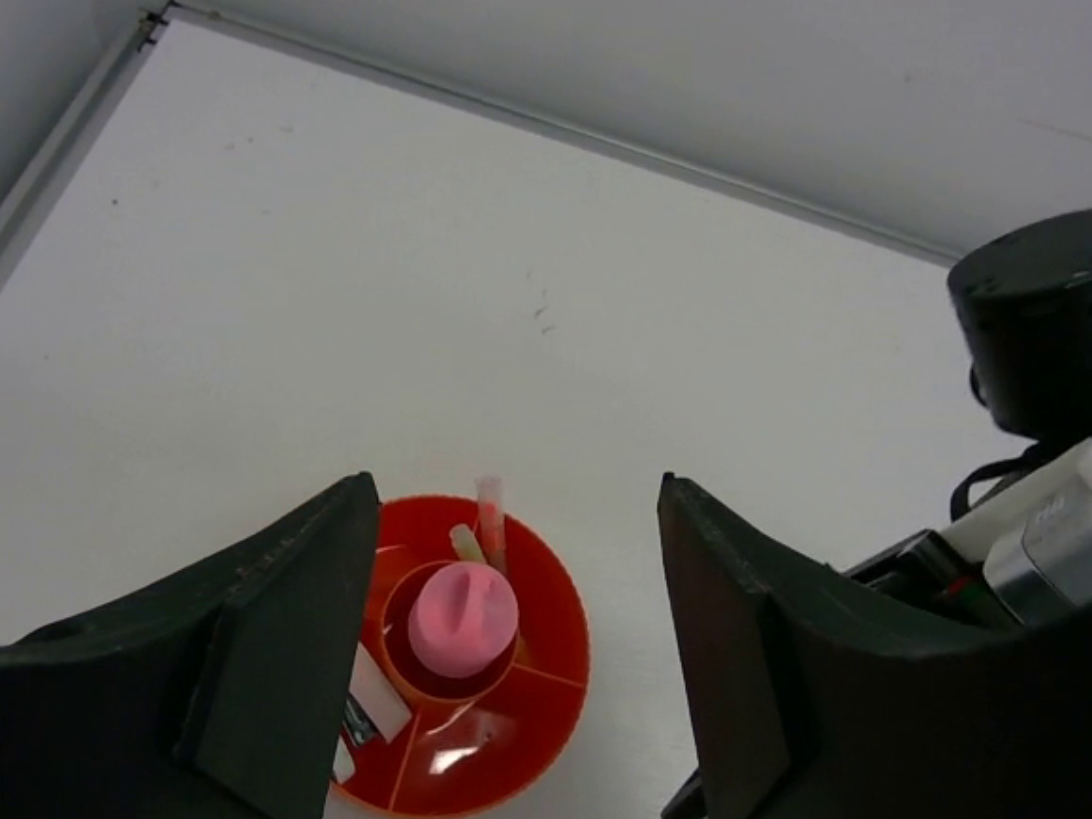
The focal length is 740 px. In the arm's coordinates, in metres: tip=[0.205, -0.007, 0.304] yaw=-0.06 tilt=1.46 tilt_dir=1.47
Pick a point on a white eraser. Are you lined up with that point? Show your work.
White eraser: pixel (383, 706)
Spot straight below the gripper: (382, 697)
Gap right in the image ≈ 0.001 m
Gap up in the image ≈ -0.003 m
Image right, in the arm's axes = (cos(yaw), sin(yaw)) = (cos(-0.06), sin(-0.06)) = (0.998, -0.060)
Image up, in the arm's axes = (-sin(yaw), cos(yaw)) = (0.060, 0.998)
Move = gap right × image right + gap up × image up = 0.001 × (0.998, -0.060) + (-0.003) × (0.060, 0.998) = (0.001, -0.003) m
Goal = tip + move = (0.205, -0.007) + (0.001, -0.003) = (0.206, -0.010) m
Length of the move = √(0.001² + (-0.003)²) = 0.003 m
Lined up (within 0.02 m)? 0.003 < 0.02, so yes
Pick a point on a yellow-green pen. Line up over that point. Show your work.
Yellow-green pen: pixel (469, 543)
Spot straight below the gripper: (382, 697)
Gap right in the image ≈ 0.032 m
Gap up in the image ≈ 0.070 m
Image right, in the arm's axes = (cos(yaw), sin(yaw)) = (cos(-0.06), sin(-0.06)) = (0.998, -0.060)
Image up, in the arm's axes = (-sin(yaw), cos(yaw)) = (0.060, 0.998)
Move = gap right × image right + gap up × image up = 0.032 × (0.998, -0.060) + 0.070 × (0.060, 0.998) = (0.036, 0.068) m
Goal = tip + move = (0.205, -0.007) + (0.036, 0.068) = (0.241, 0.061) m
Length of the move = √(0.036² + 0.068²) = 0.077 m
Lined up to begin with (within 0.02 m)? 0.077 ≥ 0.02, so no
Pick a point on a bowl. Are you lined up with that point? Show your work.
Bowl: pixel (507, 748)
Spot straight below the gripper: (382, 697)
Gap right in the image ≈ 0.069 m
Gap up in the image ≈ -0.010 m
Image right, in the arm's axes = (cos(yaw), sin(yaw)) = (cos(-0.06), sin(-0.06)) = (0.998, -0.060)
Image up, in the arm's axes = (-sin(yaw), cos(yaw)) = (0.060, 0.998)
Move = gap right × image right + gap up × image up = 0.069 × (0.998, -0.060) + (-0.010) × (0.060, 0.998) = (0.068, -0.014) m
Goal = tip + move = (0.205, -0.007) + (0.068, -0.014) = (0.273, -0.021) m
Length of the move = √(0.068² + (-0.014)²) = 0.069 m
Lined up (within 0.02 m)? 0.069 ≥ 0.02, so no
